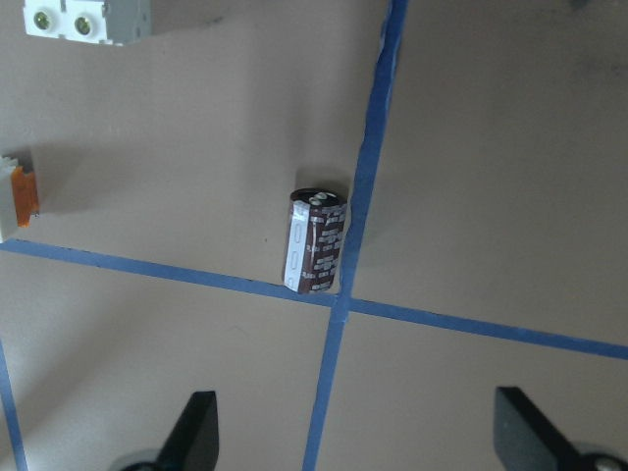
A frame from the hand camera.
**Question:** Depth ordering question: pixel (178, 81) in front of pixel (342, 309) relative to the camera? True or false?
**Answer:** true

**Question:** is pixel (610, 358) closer than 10 cm to the camera
True or false?
**Answer:** false

**Question:** How far away from the viewer does pixel (438, 90) sit? Use a full sentence.
**Answer:** Along the camera's viewing axis, pixel (438, 90) is 22.2 cm out.

**Question:** How far away does pixel (43, 393) sit from the point where this was shot? Use a full sentence.
**Answer:** Pixel (43, 393) sits 34.1 cm from the camera.

**Question:** quick q: pixel (350, 453) under 70 cm from the cam? True or false?
**Answer:** true

**Question:** Checking: how far is pixel (105, 421) from my camera right now? Use a full sentence.
**Answer:** The distance between the lens and pixel (105, 421) is 34.7 cm.

